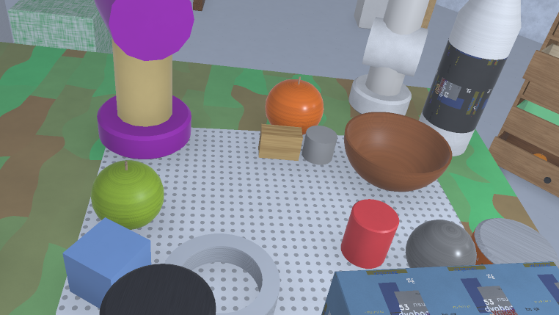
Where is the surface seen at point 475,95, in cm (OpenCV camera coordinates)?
(25.3, -8.0, 63.8)

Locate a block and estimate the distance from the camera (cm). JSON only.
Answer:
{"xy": [280, 142], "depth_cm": 61.9}

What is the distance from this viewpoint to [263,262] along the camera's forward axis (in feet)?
1.518

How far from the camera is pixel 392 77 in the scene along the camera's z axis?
28.45 inches

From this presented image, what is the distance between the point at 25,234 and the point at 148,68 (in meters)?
0.217

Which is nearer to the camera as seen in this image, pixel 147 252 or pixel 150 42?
pixel 147 252

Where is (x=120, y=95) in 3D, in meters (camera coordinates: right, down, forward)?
(-0.189, -0.074, 0.574)

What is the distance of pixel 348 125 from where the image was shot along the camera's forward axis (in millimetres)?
620

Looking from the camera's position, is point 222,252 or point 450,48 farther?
point 450,48

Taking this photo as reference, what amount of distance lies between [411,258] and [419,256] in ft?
0.034

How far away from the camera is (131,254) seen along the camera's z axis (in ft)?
1.357

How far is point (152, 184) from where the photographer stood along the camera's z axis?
1.572ft

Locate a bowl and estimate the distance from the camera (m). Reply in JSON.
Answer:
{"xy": [395, 150], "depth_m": 0.666}

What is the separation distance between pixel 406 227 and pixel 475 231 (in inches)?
2.90

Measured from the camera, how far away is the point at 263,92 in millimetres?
771

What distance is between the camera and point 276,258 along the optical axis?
0.501m

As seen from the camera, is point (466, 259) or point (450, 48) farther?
point (450, 48)

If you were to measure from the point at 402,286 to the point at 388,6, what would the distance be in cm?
43.7

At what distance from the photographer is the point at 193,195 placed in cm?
55.8
